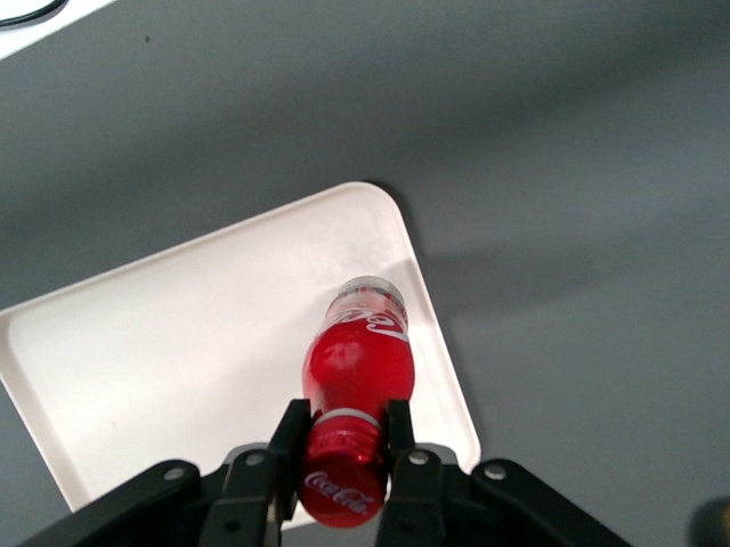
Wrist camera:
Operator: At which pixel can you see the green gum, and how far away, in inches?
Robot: This photo doesn't show any green gum.
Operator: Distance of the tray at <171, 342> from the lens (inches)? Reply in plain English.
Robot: Estimated at 14.6 in.
